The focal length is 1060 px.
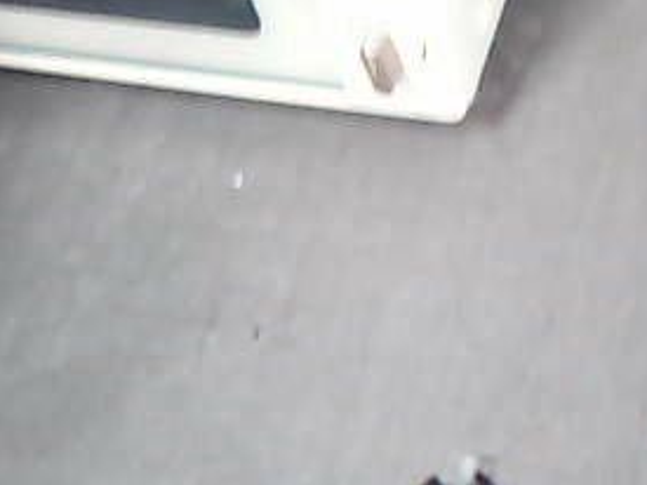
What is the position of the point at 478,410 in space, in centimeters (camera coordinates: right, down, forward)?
(7.0, 7.7, 47.4)

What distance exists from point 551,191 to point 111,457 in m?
0.248

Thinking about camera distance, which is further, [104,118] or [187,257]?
[104,118]

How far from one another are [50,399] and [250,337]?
0.327 feet

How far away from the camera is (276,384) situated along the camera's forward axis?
0.506 metres

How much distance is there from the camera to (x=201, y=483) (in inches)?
19.22

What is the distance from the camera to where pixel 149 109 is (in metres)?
0.622

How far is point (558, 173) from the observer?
1.752 feet

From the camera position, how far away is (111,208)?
588 millimetres

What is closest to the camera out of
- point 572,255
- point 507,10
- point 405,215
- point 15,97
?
point 572,255

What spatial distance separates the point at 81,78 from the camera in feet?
2.121

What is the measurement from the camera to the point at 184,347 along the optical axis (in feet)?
1.739

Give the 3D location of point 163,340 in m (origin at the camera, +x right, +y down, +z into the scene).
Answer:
(-0.078, 0.048, 0.535)

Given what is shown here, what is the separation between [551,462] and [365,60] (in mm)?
202

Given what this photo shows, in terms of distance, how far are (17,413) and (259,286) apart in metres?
0.129

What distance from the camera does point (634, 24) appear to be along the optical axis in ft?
1.886

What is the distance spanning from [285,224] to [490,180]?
10.8 cm

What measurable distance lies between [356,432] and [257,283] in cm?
9.9

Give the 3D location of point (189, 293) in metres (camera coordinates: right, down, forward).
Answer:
(-0.067, 0.026, 0.546)

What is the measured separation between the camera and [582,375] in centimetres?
47.0

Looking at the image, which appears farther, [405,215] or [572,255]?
[405,215]

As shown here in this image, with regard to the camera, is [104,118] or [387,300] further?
[104,118]

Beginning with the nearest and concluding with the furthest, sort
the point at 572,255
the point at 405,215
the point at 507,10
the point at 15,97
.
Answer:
the point at 572,255 < the point at 405,215 < the point at 507,10 < the point at 15,97
